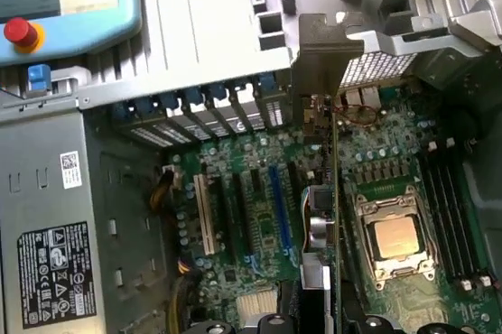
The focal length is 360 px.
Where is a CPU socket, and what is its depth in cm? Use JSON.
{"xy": [394, 231], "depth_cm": 37.8}
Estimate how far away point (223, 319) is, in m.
0.376
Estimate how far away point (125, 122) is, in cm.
29.6
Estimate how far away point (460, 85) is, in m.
0.344
